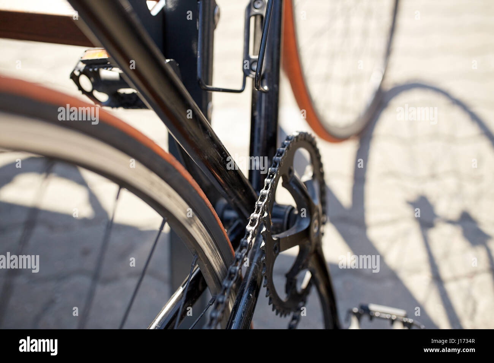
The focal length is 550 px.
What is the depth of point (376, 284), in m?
0.868
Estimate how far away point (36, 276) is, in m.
0.818
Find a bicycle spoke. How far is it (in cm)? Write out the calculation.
Position in the image: (98, 267)
Opposite edges: (81, 328), (120, 187)
Size in pixels = √((120 − 81)² + (328 − 187)²) = 146 px
Actual size ≈ 12.0 cm
Depth = focal length × actual size ÷ size in pixels = 550 × 12.0 ÷ 146 = 45.2 cm
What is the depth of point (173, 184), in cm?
42.5
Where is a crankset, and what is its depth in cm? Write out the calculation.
Position in the image: (291, 236)
Opposite edges: (289, 326), (301, 132)
Size in pixels = √((301 − 289)² + (326 − 132)²) = 194 px
Actual size ≈ 20.0 cm
Depth = focal length × actual size ÷ size in pixels = 550 × 20.0 ÷ 194 = 56.7 cm
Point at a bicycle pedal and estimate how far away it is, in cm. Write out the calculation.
Position in the image: (381, 313)
Opposite edges: (347, 313), (424, 326)
Size in pixels = √((424 − 347)² + (326 − 313)²) = 78 px
Actual size ≈ 10.2 cm
Depth = focal length × actual size ÷ size in pixels = 550 × 10.2 ÷ 78 = 71.9 cm
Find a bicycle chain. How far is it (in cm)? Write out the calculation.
Position in the image: (257, 224)
Opposite edges: (214, 328), (301, 132)
Size in pixels = √((301 − 214)² + (328 − 132)²) = 214 px
Actual size ≈ 18.0 cm
Depth = focal length × actual size ÷ size in pixels = 550 × 18.0 ÷ 214 = 46.3 cm
